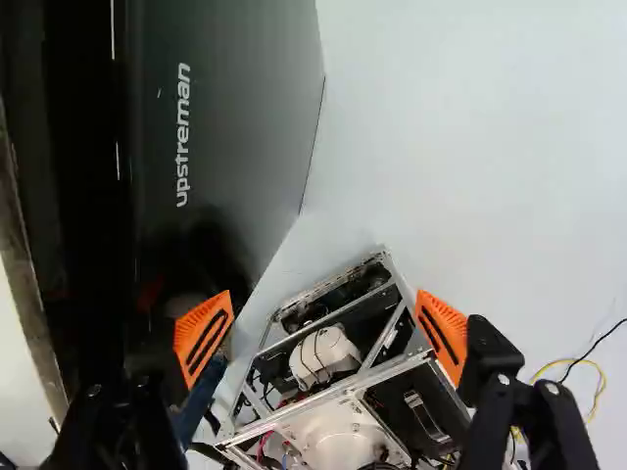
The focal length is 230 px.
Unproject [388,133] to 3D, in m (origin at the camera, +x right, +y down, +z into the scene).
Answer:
(0.223, -0.378, 0.784)

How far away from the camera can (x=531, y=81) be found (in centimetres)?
70.9

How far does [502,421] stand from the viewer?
0.288 ft

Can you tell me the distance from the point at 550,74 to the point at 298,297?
3.729 ft

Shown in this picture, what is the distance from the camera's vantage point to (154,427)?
0.283 feet

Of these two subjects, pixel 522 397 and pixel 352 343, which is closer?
pixel 522 397

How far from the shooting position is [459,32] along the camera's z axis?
0.674 m

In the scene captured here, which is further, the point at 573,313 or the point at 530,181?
the point at 573,313

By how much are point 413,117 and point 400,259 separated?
0.511m

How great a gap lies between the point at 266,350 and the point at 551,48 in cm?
127.5

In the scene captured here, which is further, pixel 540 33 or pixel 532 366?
pixel 532 366

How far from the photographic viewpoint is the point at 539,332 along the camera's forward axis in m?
1.047

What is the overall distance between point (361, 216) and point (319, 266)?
263mm

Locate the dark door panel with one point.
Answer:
[235,108]

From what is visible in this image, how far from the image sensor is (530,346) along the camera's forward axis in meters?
1.073

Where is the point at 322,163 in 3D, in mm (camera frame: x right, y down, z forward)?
(2, -290, 818)

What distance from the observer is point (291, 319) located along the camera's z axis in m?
0.952

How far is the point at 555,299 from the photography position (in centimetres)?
98.2
